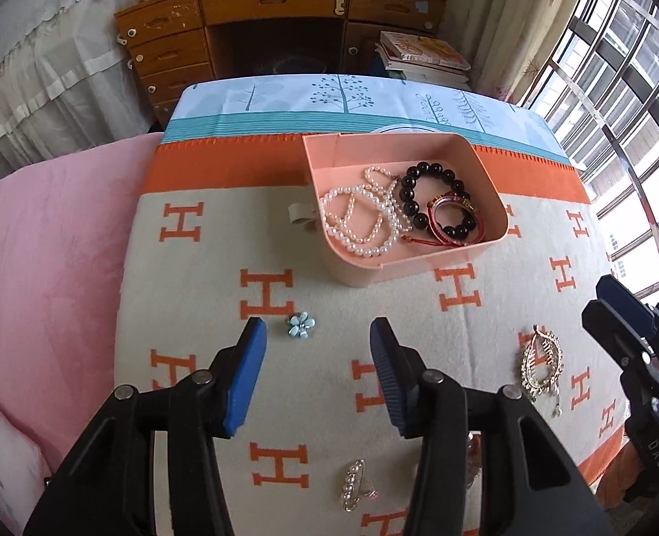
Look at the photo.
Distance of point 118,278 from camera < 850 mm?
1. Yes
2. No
1
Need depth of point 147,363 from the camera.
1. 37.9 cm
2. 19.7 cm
2
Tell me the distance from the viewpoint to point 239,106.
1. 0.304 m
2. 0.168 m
1
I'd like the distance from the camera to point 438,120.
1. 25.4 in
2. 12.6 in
2
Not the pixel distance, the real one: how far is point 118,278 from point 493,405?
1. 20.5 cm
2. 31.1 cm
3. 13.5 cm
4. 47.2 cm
4
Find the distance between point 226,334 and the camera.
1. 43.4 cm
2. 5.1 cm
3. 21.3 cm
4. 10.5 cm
3
